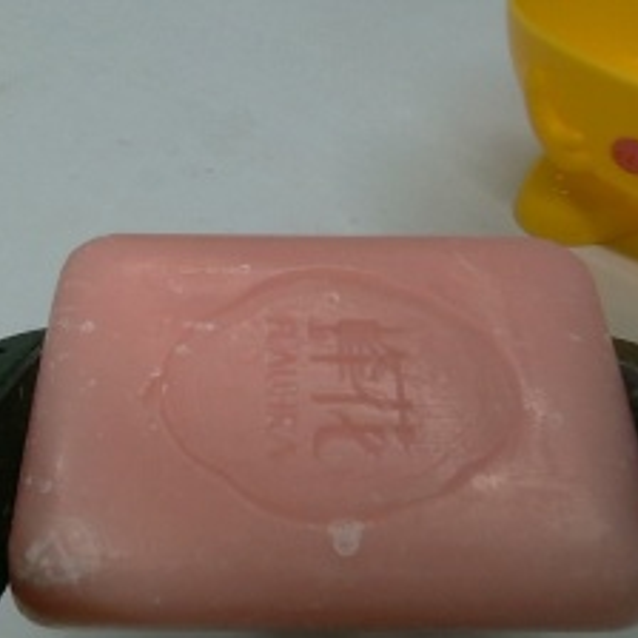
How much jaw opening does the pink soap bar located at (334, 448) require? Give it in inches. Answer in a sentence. In reality, the pink soap bar located at (334, 448) is 1.9 inches wide.
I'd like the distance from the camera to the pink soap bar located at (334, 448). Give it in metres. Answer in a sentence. From the viewpoint of this photo, the pink soap bar located at (334, 448) is 0.071 metres away.
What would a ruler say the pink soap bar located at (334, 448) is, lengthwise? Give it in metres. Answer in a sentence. The actual length of the pink soap bar located at (334, 448) is close to 0.072 metres.
